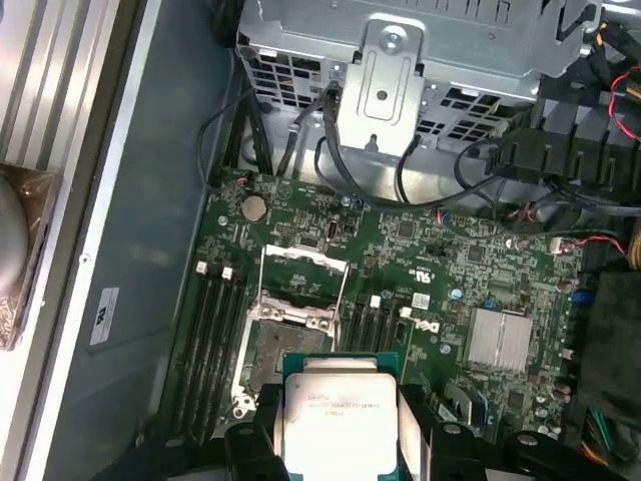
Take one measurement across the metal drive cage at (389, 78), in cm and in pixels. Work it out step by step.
Real size ≈ 19.7 cm
Opposite edges: (249, 78), (540, 78)
Apparent size = 540 - 249 = 291 px
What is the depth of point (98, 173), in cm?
17.5
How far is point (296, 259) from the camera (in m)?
0.320
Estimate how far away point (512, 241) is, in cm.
31.7
